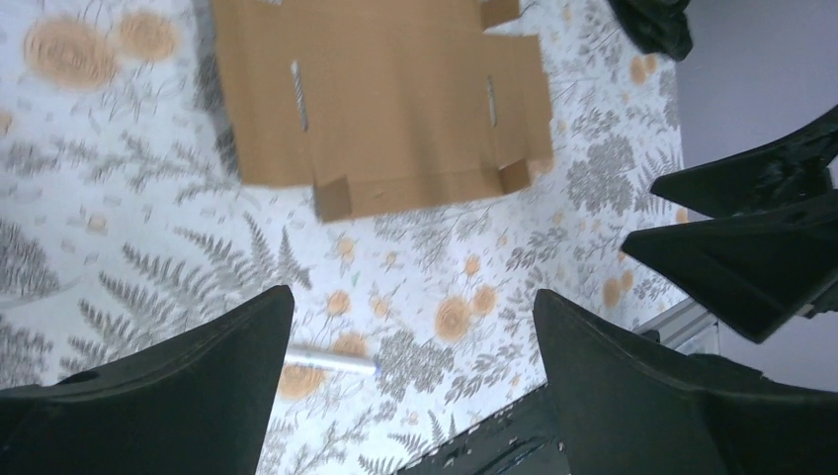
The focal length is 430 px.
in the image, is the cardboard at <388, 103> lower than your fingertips No.
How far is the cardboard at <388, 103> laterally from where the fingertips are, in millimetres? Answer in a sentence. To line the gripper up with the cardboard at <388, 103>, it needs to move 25 millimetres left.
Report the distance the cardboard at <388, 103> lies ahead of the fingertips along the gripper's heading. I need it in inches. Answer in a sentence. Counting only the direction the gripper points, the cardboard at <388, 103> is ahead of the jaw tips by 9.2 inches.
